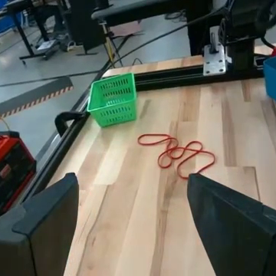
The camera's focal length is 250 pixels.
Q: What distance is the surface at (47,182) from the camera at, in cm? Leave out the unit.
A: 46.7
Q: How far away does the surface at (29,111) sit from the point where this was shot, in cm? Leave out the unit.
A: 274.1
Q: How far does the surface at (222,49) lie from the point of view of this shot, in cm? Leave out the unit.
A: 69.4
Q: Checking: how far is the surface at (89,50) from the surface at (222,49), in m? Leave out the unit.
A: 3.627
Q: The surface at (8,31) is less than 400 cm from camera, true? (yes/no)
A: no
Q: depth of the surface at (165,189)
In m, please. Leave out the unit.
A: 0.398
